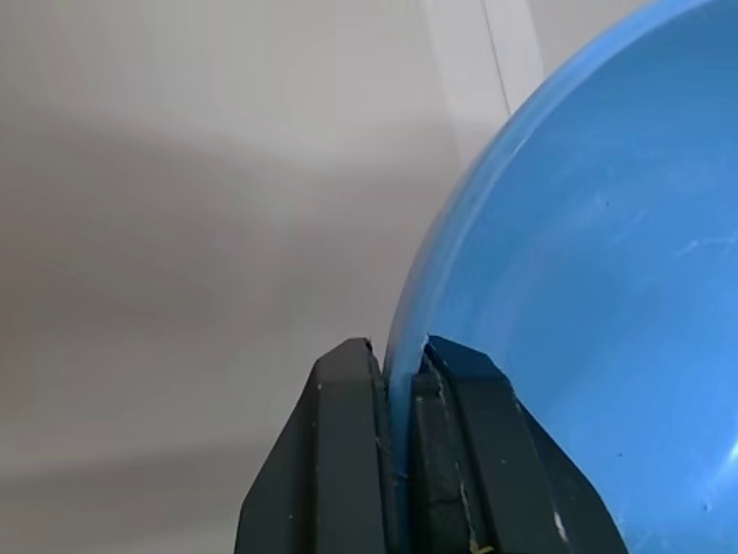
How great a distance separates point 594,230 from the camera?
0.404ft

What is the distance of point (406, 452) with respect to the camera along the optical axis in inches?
3.07

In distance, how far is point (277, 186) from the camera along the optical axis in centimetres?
15.3

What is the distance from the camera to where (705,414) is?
0.142 metres

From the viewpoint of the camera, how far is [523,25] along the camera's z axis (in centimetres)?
25.3

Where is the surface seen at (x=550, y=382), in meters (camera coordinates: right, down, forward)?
(0.035, 0.020, 0.127)

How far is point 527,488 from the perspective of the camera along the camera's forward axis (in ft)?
0.215

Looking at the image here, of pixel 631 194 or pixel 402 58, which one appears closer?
pixel 631 194

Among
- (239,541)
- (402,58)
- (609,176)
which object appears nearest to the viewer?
(239,541)

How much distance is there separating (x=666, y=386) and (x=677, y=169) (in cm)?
4.4

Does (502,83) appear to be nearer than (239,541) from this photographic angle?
No

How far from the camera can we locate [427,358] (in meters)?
0.082

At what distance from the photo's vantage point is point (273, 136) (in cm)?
15.7

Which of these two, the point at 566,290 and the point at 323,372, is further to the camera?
the point at 566,290

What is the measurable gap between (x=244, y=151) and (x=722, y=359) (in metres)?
0.114

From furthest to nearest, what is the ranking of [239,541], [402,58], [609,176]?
[402,58]
[609,176]
[239,541]

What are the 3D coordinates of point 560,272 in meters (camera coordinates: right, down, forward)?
(0.035, -0.001, 0.124)

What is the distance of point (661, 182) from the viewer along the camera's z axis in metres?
0.126

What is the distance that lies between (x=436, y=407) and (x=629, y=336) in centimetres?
7.2

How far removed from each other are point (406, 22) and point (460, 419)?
0.539 feet

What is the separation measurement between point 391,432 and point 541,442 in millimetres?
16

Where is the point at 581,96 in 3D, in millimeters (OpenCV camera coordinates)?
(32, -27, 101)

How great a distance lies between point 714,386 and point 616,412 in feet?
0.083
